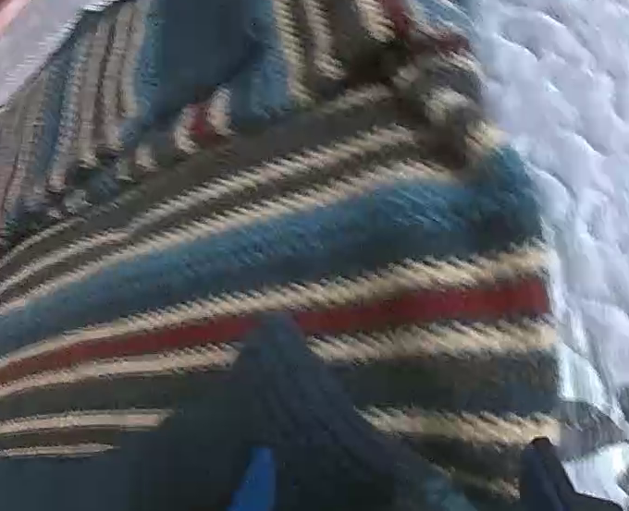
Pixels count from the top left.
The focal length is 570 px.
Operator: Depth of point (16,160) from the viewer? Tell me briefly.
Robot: The range from the camera to point (16,160) is 0.385 meters.
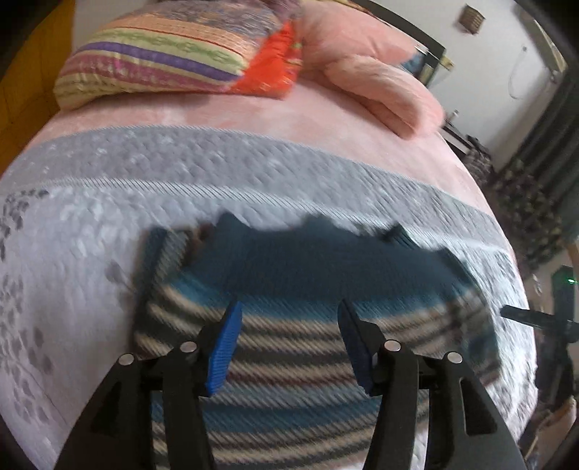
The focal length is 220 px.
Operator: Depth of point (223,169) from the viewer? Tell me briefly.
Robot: The range from the camera to point (223,169) is 0.289 meters.
